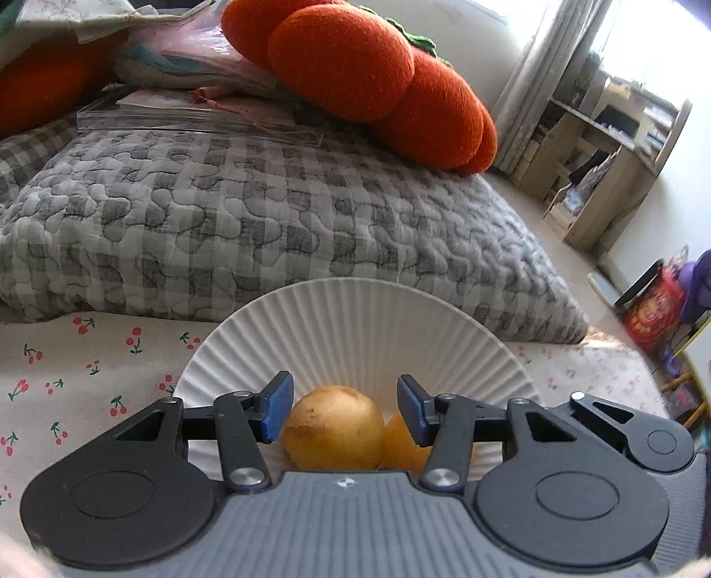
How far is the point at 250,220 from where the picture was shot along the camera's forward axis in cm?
19.1

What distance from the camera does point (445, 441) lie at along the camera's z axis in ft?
0.243

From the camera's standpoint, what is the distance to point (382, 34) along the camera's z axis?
20.7 cm

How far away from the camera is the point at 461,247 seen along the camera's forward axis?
245 mm

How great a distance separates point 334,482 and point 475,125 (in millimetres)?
326

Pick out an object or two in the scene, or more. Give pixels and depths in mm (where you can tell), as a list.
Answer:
- pale yellow fruit (333, 427): 136 mm
- grey quilted checked cushion (289, 214): 203 mm
- wooden shelf (613, 147)
- orange plush pumpkin (378, 80): 222 mm
- white ribbed plate (356, 320): 197 mm

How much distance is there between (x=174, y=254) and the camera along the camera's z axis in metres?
0.175

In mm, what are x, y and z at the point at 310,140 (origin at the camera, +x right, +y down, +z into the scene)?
(-33, -153, 282)

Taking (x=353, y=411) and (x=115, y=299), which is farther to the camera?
(x=115, y=299)

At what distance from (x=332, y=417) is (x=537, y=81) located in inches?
90.07

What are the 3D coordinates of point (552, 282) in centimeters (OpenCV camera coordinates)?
(20.9, -2.2, 28.7)

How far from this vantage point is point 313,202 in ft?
0.705

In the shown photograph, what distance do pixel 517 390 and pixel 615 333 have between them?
4.629 feet

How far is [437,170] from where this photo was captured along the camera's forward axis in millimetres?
329

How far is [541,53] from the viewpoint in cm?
129.6

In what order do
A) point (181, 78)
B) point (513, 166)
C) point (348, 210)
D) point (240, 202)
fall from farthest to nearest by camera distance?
1. point (513, 166)
2. point (181, 78)
3. point (348, 210)
4. point (240, 202)

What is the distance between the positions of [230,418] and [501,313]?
0.791 feet

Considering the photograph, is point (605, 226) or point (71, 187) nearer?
point (71, 187)
